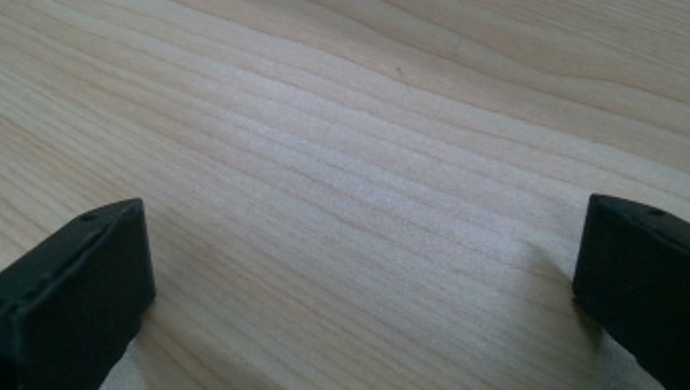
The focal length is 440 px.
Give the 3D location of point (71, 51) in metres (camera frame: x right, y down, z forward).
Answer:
(-0.080, -0.042, 0.122)

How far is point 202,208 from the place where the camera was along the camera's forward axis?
0.340 ft

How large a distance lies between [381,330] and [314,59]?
0.248ft

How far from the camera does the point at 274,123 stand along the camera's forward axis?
0.114m

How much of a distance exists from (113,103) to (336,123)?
6.1cm

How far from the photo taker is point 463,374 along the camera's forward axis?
9.1 centimetres

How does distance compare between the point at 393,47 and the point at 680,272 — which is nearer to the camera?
the point at 680,272

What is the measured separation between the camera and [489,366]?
0.302ft

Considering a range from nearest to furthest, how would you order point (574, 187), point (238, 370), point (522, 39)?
1. point (238, 370)
2. point (574, 187)
3. point (522, 39)

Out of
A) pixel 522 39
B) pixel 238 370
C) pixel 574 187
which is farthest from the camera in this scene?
pixel 522 39

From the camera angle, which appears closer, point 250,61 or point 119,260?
point 119,260

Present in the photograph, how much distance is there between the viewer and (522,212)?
0.107 meters

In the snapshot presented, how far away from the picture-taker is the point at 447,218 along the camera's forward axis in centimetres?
10.5

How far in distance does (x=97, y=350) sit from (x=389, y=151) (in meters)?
0.076

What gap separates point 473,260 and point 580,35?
0.081 m

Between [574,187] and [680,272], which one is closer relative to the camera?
[680,272]

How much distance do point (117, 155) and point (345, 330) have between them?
2.80 inches

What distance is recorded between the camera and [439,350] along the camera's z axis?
9.3cm

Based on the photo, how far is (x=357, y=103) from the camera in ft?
0.387

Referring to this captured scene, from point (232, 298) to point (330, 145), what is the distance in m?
0.044

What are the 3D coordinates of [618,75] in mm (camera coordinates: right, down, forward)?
(78, -34, 126)

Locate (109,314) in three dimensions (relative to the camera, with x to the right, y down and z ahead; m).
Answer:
(-0.037, 0.019, 0.068)

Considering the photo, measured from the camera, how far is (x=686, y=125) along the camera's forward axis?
11.9 centimetres
